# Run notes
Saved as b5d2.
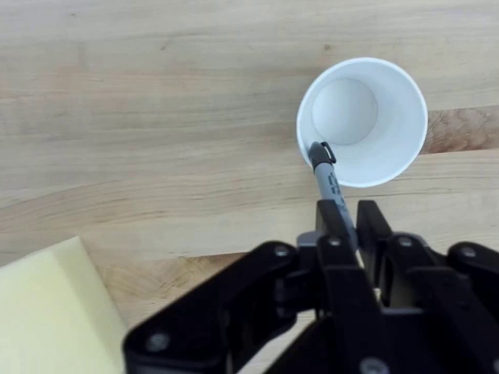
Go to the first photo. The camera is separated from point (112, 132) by 36.7 centimetres.
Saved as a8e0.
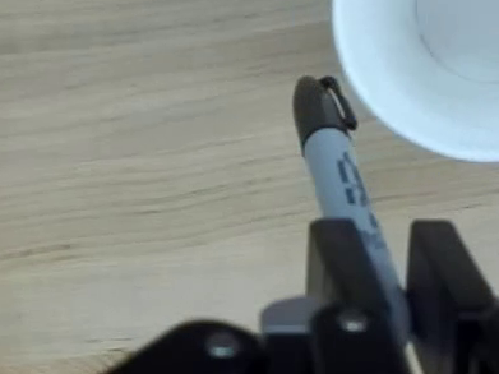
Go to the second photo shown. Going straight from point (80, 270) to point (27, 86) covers 7.9 centimetres.
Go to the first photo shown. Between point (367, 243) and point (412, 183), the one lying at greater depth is point (412, 183).
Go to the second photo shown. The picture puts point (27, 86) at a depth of 37.3 centimetres.
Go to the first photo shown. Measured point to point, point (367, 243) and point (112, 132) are 28.9 centimetres apart.
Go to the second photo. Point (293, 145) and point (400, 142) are 4.4 centimetres apart.
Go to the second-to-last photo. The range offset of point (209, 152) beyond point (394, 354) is 29.7 centimetres.
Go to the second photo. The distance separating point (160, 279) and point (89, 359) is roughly 4.7 centimetres.
